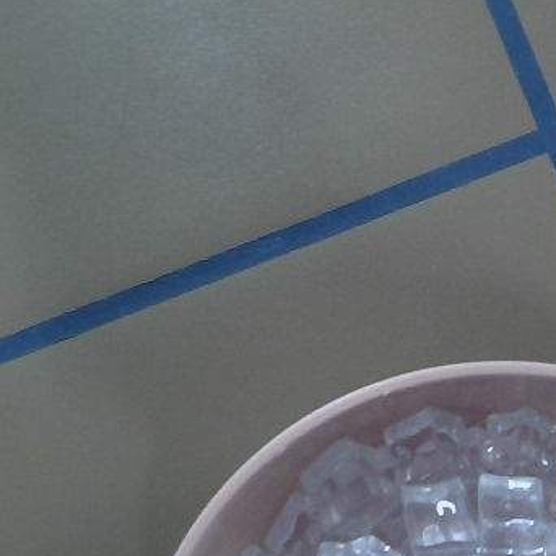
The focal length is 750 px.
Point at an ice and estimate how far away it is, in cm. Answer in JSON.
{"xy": [439, 524], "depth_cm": 24.0}
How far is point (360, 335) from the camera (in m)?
0.298
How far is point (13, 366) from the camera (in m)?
0.303
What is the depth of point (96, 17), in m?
0.310
